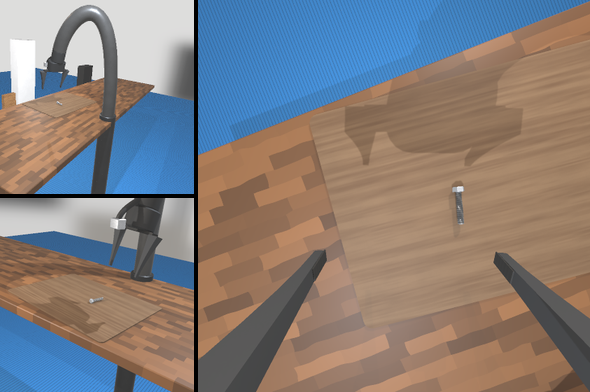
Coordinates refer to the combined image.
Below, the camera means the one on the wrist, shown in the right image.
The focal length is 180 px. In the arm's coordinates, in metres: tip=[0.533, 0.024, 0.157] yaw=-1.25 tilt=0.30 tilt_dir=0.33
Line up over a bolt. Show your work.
Bolt: pixel (459, 203)
Where the gripper would land: (402, 223)
Error right in the picture ≈ 0.068 m
Error up in the picture ≈ 0.027 m
Picture right, in the arm's axes = (cos(yaw), sin(yaw)) = (cos(-1.25), sin(-1.25)) = (0.315, -0.949)
Picture up, in the arm's axes = (-sin(yaw), cos(yaw)) = (0.949, 0.315)
Move = error right * picture right + error up * picture up = 0.068 * (0.315, -0.949) + 0.027 * (0.949, 0.315) = (0.047, -0.056) m
Target = tip + move = (0.533, 0.024) + (0.047, -0.056) = (0.580, -0.032) m
Distance to move = sqrt(0.047^2 + (-0.056)^2) = 0.073 m
Lined up before the move (within 0.02 m)? 0.073 >= 0.02, so no
